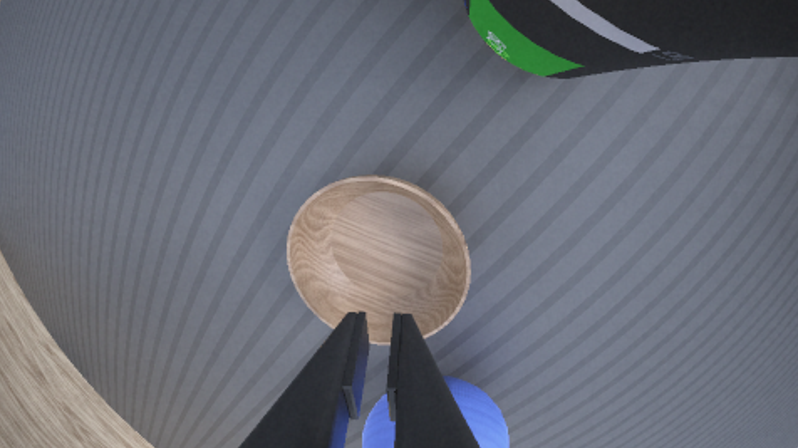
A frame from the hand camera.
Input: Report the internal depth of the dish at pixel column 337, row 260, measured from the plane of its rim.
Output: 2.0 centimetres
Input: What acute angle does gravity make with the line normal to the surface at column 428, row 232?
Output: 1°
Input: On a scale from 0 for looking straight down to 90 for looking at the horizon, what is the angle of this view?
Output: 23°
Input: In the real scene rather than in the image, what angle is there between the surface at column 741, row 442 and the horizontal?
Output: 0°
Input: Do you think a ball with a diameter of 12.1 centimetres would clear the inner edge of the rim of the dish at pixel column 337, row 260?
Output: no
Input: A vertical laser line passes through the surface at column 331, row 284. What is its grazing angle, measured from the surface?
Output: 33°
